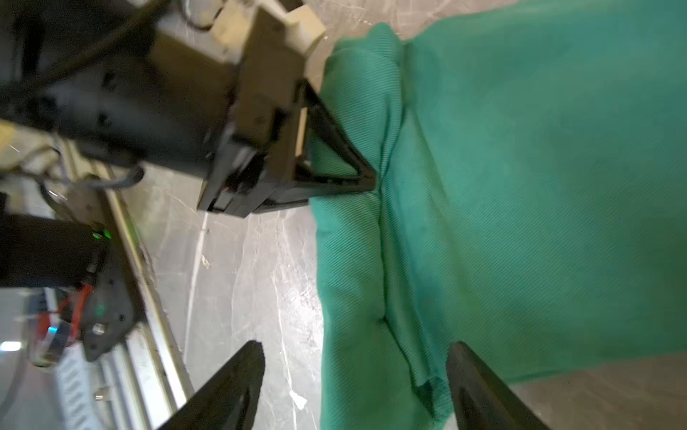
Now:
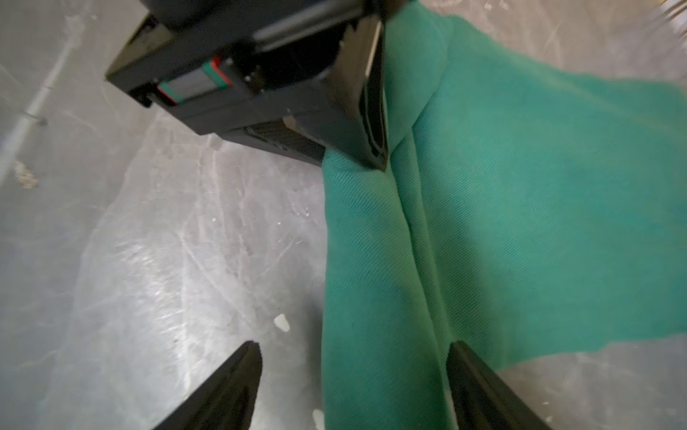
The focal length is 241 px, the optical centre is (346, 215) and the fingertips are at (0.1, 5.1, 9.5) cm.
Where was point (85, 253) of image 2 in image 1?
[232, 300]
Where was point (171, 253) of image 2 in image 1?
[269, 292]
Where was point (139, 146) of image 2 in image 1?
[246, 230]
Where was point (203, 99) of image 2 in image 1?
[231, 204]
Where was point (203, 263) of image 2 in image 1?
[287, 297]
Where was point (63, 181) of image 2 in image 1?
[219, 261]
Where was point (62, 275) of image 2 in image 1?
[225, 314]
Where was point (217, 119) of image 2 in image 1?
[243, 210]
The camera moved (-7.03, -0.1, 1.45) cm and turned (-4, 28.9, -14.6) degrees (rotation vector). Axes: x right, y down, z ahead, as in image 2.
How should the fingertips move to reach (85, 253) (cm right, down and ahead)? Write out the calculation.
In image 1: (232, 300)
Lens distortion: small
With the camera's turn undone = (232, 300) rotated by (4, -28.9, 14.6) degrees = (-13, 255)
Disparity in x = -13 − 85 = -98 px
Pixels from centre = -13 − 346 = -359 px
Depth = (focal length × move right − pixels from centre × move ahead) / disparity = (241 × (-7.03) − (-359) × 1.45) / (-98) = (-1694.23 − (-520.55)) / (-98) = -1173.68 / (-98) = 12.0 cm
Right of the camera ≈ -13.0 cm
Down from the camera ≈ 1.7 cm
Offset = (right, down, depth) − fingertips = (-13.0, 1.7, 12.0) − (0.1, 5.1, 9.5) = (-13.1, -3.4, 2.5) cm
Between the fingers? no
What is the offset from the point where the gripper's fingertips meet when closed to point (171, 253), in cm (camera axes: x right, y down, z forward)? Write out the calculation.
In image 1: (269, 292)
Lens distortion: small
With the camera's turn undone = (269, 292) rotated by (4, -28.9, 14.6) degrees = (71, 251)
Disparity in x = 71 − 171 = -100 px
Pixels from centre = 71 − 346 = -275 px
Depth = (focal length × move right − pixels from centre × move ahead) / disparity = (241 × (-7.03) − (-275) × 1.45) / (-100) = (-1694.23 − (-398.75)) / (-100) = -1295.48 / (-100) = 13.0 cm
Right of the camera = (x − centre x) × depth / focal length = (171 − 346) × 13.0 / 241 = -9.4 cm
Down from the camera = (y − centre y) × depth / focal length = (253 − 215) × 13.0 / 241 = 2.0 cm
Offset = (right, down, depth) − fingertips = (-9.4, 2.0, 13.0) − (0.1, 5.1, 9.5) = (-9.5, -3.1, 3.5) cm
Between the fingers? no
